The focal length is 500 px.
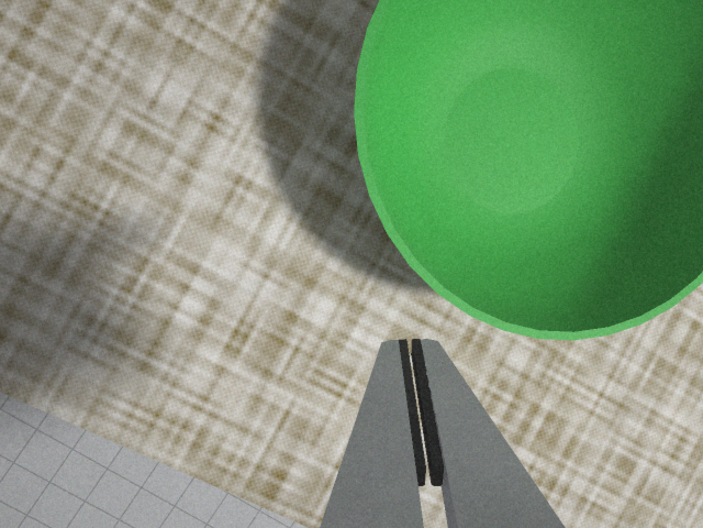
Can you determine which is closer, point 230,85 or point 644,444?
point 230,85

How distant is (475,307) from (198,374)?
116 millimetres

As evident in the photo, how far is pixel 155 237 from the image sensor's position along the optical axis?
20.2cm

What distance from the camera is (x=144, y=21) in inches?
7.71

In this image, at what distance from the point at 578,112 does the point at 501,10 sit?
5.6 cm

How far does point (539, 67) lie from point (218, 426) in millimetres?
206

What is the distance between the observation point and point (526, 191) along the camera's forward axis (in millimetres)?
220

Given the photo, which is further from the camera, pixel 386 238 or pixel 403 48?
pixel 386 238

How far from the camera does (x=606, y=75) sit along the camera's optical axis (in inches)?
8.45

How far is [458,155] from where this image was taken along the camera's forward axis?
21.4 cm

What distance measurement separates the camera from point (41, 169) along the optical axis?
0.194 meters

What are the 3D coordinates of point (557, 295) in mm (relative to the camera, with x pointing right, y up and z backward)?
(82, -12, -198)

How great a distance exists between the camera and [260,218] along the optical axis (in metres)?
0.207

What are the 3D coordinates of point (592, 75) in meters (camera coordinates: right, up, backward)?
(0.105, 0.082, -0.217)

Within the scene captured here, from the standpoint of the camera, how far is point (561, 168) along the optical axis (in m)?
0.221

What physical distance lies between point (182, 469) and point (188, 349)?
2.00 inches

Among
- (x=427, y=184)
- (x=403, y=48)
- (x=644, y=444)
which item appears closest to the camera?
(x=403, y=48)
